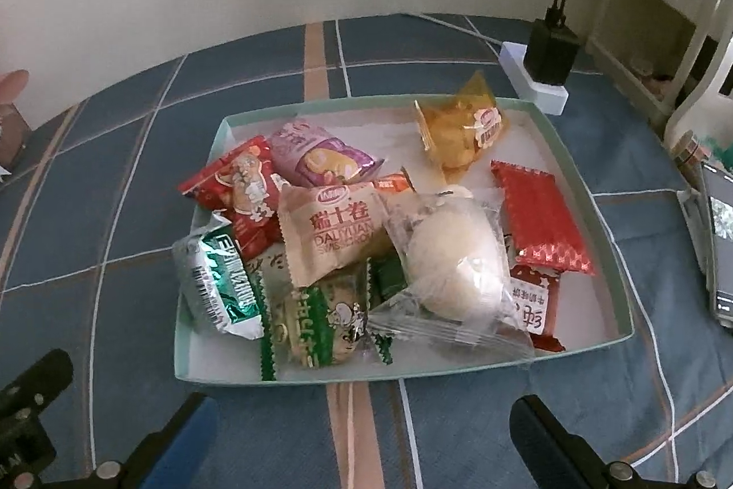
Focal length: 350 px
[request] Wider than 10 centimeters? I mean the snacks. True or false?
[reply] False.
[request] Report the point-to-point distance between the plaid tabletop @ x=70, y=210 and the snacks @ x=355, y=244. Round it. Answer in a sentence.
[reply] My estimate is 34 centimeters.
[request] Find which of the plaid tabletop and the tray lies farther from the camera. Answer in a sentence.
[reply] The plaid tabletop is the farther one.
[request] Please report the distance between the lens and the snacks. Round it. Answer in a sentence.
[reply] It's 19 centimeters away.
